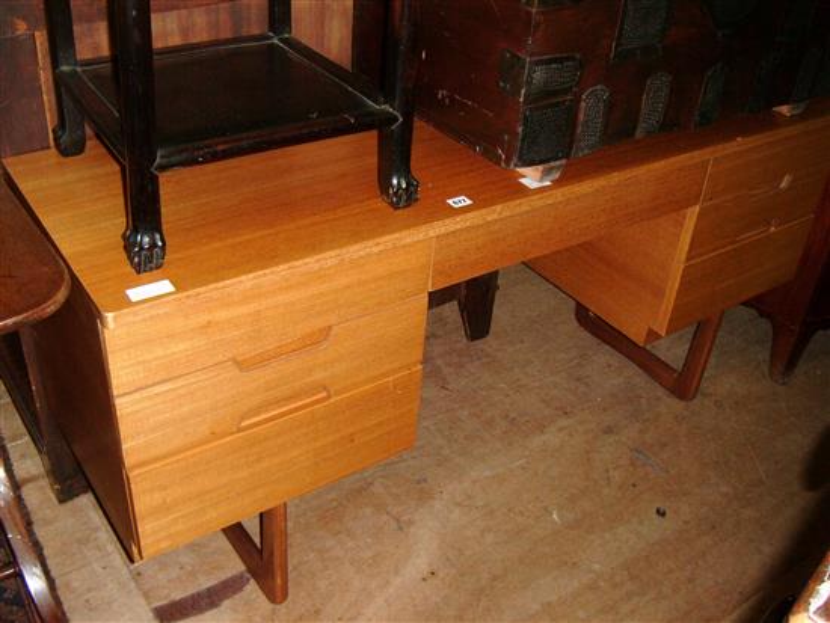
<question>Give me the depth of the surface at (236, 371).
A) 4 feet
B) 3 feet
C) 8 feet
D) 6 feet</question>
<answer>D</answer>
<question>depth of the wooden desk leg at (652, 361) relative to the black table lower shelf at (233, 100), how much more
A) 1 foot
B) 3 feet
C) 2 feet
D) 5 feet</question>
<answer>B</answer>
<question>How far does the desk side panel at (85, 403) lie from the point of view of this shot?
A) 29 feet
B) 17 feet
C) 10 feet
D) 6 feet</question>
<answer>D</answer>
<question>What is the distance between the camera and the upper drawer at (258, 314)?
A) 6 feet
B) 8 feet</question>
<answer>A</answer>
